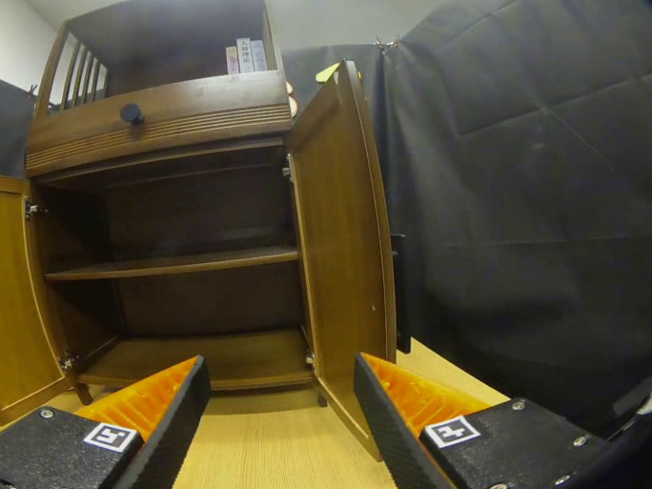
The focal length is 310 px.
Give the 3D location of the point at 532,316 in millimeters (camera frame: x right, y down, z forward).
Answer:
(541, 218, 642)

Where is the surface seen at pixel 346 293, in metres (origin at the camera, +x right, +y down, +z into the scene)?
(0.025, 0.064, 0.350)

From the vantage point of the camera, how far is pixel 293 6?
1.154m

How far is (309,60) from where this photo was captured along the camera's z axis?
3.885ft

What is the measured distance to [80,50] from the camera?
1.616ft

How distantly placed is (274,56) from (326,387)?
754 mm

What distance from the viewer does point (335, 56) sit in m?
1.192

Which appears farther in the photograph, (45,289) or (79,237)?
(79,237)

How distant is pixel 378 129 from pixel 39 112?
1.218 metres

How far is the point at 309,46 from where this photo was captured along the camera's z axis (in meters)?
1.182

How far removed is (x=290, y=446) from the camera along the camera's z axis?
17.52 inches

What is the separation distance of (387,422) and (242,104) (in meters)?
0.545

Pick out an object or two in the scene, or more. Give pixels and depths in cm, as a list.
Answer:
- floor (258, 455): 41.6 cm
- brown wooden shoe cabinet (163, 126): 44.2 cm

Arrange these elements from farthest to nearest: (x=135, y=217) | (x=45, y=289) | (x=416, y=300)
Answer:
(x=416, y=300) → (x=135, y=217) → (x=45, y=289)

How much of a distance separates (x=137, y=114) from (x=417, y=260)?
99.7cm

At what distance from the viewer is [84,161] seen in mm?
407

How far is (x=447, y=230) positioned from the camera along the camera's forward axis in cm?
93.8

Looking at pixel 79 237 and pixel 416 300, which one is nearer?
pixel 79 237
